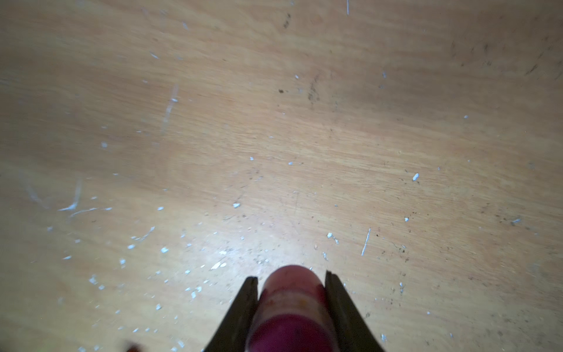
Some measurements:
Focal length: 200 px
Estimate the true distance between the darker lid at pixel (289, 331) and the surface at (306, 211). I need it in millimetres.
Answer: 169 millimetres
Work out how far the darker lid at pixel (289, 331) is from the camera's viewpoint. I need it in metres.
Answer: 0.062 metres
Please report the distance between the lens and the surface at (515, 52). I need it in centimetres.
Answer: 19.0 centimetres
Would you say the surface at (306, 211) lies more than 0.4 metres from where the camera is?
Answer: No
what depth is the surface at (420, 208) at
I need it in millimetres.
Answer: 215 millimetres
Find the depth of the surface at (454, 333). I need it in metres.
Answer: 0.225 metres
